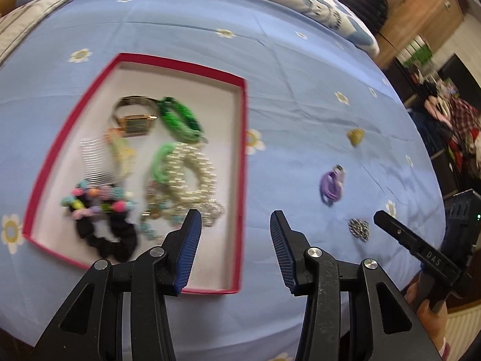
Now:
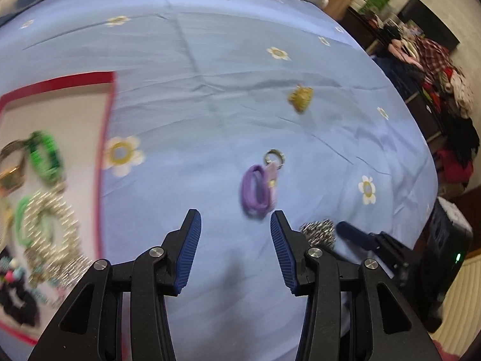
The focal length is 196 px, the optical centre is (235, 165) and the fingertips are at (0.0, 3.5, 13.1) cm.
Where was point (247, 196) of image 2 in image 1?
[325, 188]
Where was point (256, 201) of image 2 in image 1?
[330, 193]
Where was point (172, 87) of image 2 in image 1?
[276, 104]
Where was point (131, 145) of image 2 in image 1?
[255, 135]
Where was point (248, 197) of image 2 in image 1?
[325, 189]
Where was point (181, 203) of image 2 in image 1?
[287, 183]
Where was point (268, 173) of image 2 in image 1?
[338, 177]
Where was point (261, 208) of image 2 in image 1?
[333, 197]
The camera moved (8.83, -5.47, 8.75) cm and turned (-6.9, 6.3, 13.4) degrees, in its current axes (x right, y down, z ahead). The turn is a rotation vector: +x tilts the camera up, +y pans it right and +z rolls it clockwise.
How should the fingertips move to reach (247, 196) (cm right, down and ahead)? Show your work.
In image 1: (325, 188)
Lens distortion: too large to triangulate
Depth by eye ≈ 18.7 cm
Right of the camera = (x − centre x) × depth ÷ focal length = (247 − 235) × 18.7 ÷ 196 = 1.1 cm
Down from the camera = (y − centre y) × depth ÷ focal length = (196 − 165) × 18.7 ÷ 196 = 3.0 cm
Offset = (right, down, depth) − fingertips = (1.1, 3.0, 18.7) − (0.0, 3.5, 13.1) = (1.1, -0.5, 5.6) cm
Between the fingers? no
